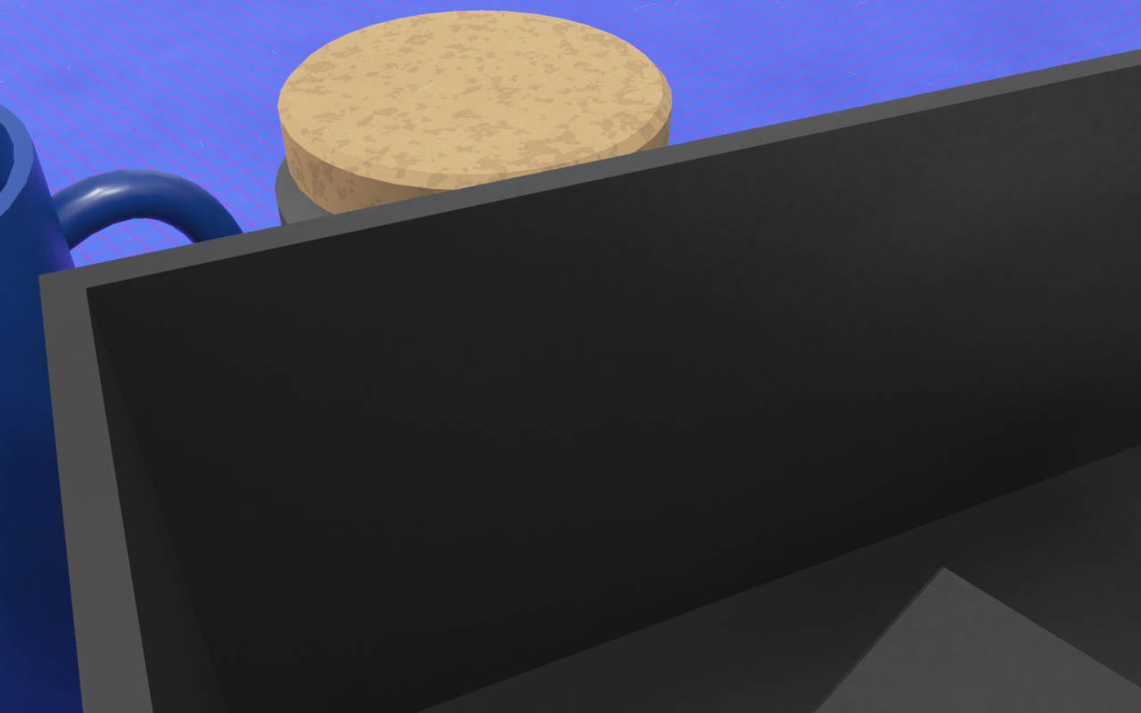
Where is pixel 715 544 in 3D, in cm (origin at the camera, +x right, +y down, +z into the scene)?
(3.1, 4.1, 22.8)

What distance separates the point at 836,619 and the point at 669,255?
4.33 inches

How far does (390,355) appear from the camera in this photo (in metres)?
0.160

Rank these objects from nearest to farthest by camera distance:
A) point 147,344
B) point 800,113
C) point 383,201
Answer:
point 147,344, point 383,201, point 800,113

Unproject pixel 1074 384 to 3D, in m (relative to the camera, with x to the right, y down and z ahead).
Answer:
(0.119, 0.007, 0.250)

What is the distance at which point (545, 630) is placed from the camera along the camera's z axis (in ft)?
0.723

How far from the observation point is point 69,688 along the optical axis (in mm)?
207

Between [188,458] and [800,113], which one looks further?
[800,113]

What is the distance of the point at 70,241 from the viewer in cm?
19.9

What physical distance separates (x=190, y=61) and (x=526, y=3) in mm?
165

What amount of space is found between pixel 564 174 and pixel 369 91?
6.9 centimetres

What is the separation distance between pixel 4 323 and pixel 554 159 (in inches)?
3.70

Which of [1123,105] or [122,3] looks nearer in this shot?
[1123,105]

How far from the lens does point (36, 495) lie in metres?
0.184

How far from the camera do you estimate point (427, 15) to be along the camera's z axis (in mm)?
239

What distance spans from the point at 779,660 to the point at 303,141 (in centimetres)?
14.6

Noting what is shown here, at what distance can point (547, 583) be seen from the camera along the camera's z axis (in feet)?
0.692

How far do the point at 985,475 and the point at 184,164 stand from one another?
301 millimetres

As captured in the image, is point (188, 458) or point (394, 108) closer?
point (188, 458)

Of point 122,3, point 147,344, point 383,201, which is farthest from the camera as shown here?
point 122,3

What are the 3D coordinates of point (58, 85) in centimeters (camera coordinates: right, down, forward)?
(-21.7, -11.5, 44.9)

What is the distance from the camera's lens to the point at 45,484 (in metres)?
0.185

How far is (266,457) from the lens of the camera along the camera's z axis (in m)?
0.162
